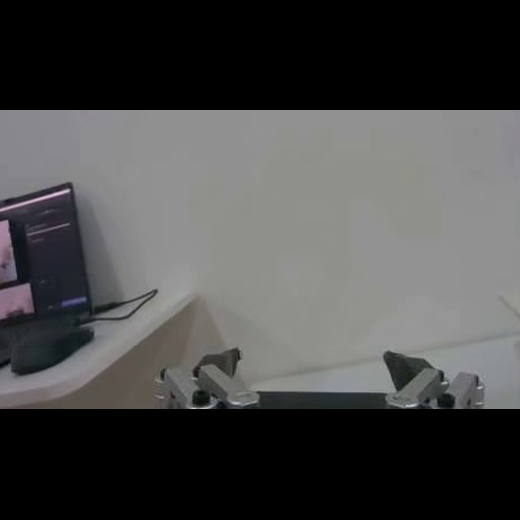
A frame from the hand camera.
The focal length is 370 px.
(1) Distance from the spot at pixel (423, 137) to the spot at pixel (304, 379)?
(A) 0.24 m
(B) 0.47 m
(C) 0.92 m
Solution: (B)
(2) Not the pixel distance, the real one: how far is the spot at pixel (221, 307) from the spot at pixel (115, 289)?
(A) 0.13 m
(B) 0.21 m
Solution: (B)
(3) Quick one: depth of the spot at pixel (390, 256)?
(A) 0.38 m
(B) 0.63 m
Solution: (B)
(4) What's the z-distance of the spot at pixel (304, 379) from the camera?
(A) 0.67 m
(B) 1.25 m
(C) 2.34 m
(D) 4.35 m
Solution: (A)
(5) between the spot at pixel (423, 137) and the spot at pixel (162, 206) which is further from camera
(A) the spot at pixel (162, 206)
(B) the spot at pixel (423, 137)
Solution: (A)
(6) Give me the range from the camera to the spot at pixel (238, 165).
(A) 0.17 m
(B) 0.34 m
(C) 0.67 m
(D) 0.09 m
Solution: (C)
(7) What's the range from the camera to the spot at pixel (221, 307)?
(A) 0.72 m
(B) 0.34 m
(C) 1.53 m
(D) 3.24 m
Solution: (A)
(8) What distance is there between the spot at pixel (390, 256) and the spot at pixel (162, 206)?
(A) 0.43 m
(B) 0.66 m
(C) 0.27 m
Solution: (A)
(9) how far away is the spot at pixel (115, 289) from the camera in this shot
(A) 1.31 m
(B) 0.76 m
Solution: (B)
